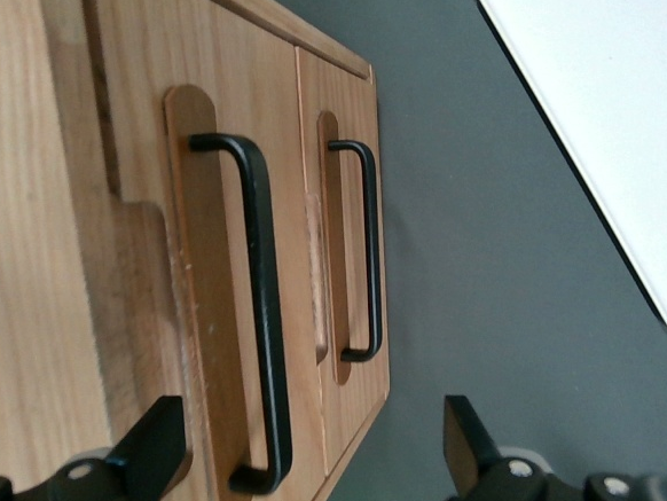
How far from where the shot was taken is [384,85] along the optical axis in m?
0.432

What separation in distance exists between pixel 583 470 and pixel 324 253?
0.341 meters

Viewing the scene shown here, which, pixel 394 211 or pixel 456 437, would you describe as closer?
pixel 456 437

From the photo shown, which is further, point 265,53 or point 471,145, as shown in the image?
point 471,145

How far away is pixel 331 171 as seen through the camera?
0.326m

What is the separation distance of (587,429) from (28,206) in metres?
0.471

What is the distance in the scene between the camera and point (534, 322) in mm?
415

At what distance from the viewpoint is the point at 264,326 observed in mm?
189

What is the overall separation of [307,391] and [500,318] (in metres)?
0.224

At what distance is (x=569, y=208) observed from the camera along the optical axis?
0.385 metres

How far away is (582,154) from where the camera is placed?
0.370 meters

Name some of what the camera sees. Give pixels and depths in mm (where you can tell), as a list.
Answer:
- matching handle (374, 257): 338 mm
- black wire bar handle (259, 322)

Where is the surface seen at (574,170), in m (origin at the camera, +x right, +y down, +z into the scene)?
(0.208, -0.069, 0.376)

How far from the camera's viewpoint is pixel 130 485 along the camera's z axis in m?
0.105

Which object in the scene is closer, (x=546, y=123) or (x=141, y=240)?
(x=141, y=240)

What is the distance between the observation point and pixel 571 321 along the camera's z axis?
1.318 feet

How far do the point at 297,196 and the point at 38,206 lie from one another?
0.156 metres

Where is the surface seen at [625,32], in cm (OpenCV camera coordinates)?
(23.0, -17.2, 34.4)
